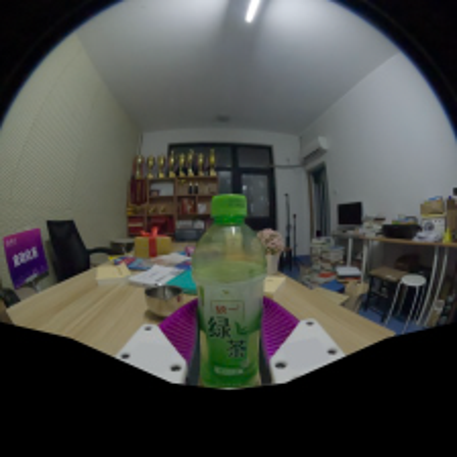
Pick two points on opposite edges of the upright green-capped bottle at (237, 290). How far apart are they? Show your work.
Actual span ≈ 4.3 cm
Opposite edges: (198, 290), (262, 290)
Apparent span = 262 − 198 = 64 px
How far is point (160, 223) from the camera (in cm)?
320.0
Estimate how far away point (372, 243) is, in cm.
190.2
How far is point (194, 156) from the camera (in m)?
3.383
